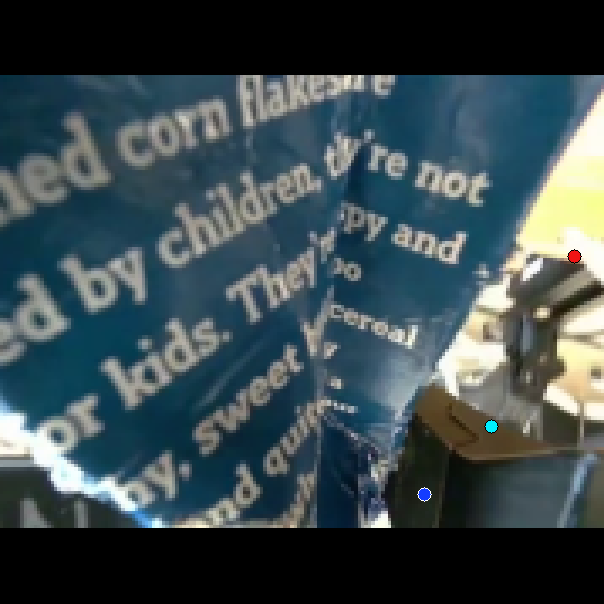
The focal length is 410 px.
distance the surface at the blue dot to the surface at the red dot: 440 millimeters
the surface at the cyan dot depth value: 69 millimeters
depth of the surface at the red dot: 425 millimeters
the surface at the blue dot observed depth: 72 millimeters
